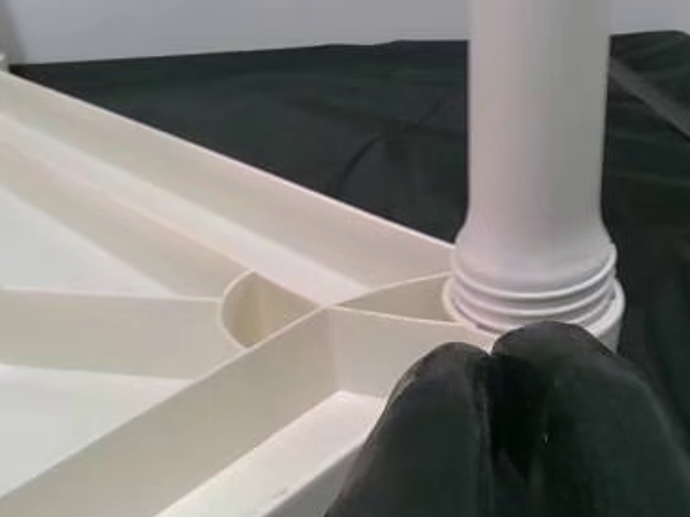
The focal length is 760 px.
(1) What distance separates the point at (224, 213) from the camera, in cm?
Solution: About 29.6 centimeters.
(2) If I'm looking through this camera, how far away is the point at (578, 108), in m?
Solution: I'd say 0.167 meters.
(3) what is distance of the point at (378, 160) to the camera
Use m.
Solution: The camera is 0.396 meters from the point at (378, 160).
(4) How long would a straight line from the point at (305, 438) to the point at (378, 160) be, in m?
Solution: It's about 0.229 meters.
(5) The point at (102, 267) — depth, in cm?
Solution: It's roughly 30.4 centimeters from the lens.
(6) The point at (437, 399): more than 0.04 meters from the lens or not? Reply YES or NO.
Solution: YES
